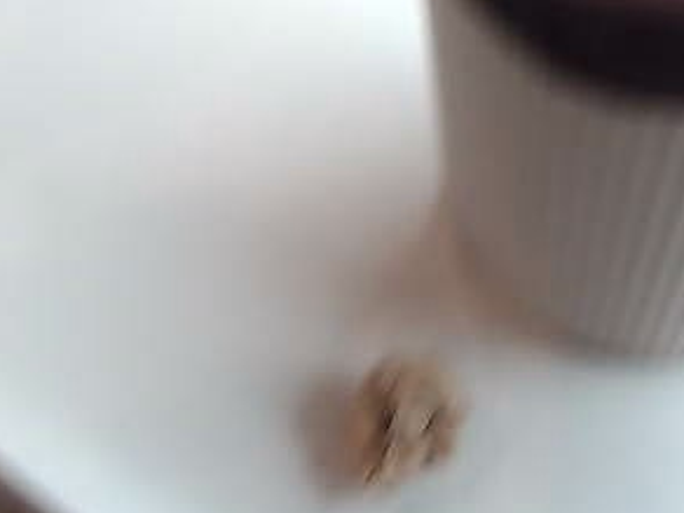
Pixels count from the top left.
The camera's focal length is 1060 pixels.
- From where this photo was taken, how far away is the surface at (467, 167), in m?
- 0.448 m
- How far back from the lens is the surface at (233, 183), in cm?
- 57.0 cm
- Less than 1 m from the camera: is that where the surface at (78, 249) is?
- yes
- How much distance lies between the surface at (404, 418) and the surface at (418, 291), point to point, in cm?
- 8.9 cm
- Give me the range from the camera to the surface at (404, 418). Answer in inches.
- 17.7 in
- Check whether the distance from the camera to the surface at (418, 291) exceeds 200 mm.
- yes
